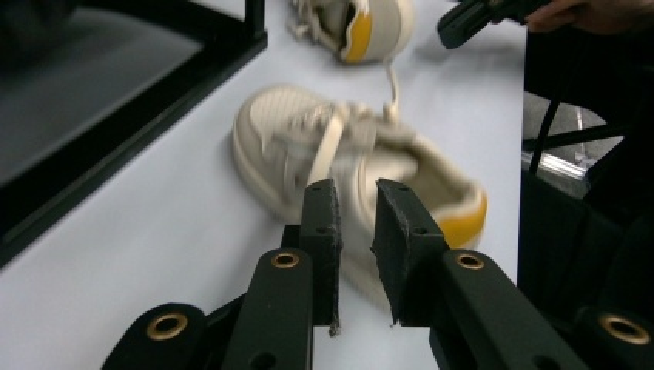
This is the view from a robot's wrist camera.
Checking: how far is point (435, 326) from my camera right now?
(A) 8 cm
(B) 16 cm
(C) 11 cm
(A)
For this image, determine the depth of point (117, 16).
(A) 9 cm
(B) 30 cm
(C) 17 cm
(B)
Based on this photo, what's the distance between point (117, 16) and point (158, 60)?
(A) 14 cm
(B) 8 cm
(B)
